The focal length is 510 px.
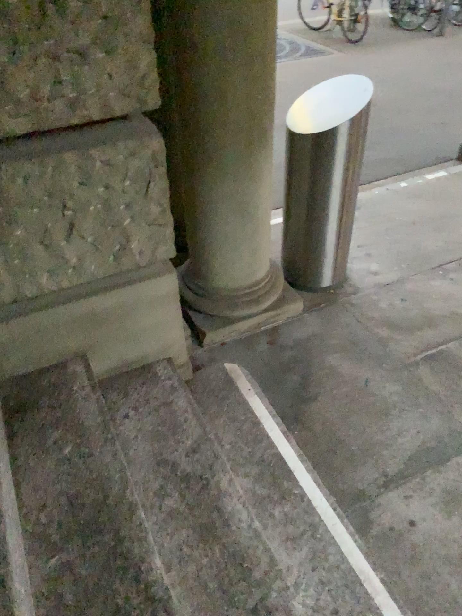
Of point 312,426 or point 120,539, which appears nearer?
point 120,539

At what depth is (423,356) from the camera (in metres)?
2.45

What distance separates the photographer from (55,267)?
160 centimetres

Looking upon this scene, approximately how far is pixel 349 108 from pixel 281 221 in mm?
627

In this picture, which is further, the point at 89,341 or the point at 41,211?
the point at 89,341

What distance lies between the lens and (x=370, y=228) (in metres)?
3.37

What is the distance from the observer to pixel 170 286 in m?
1.87

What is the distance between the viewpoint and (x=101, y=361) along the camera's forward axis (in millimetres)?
1903

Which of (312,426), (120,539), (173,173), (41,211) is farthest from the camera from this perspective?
(173,173)

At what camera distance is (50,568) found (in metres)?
1.29

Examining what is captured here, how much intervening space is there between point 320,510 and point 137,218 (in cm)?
114

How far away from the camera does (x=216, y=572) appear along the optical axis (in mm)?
1428

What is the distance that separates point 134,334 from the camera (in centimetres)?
191

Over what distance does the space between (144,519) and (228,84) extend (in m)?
1.51

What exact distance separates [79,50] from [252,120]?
93 cm

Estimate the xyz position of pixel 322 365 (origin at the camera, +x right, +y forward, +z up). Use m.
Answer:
(0.44, 2.43, -0.31)

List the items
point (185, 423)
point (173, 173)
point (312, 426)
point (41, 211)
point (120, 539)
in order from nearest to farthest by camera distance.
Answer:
point (120, 539), point (41, 211), point (185, 423), point (312, 426), point (173, 173)

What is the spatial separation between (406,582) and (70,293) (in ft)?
4.77

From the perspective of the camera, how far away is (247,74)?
6.30 feet

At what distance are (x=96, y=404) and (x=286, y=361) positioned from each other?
104cm

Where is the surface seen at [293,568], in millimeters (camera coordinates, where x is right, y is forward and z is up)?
(187, 1495, -782)

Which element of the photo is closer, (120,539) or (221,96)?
(120,539)

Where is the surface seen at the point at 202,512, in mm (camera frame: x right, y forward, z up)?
(-86, 1567, -649)
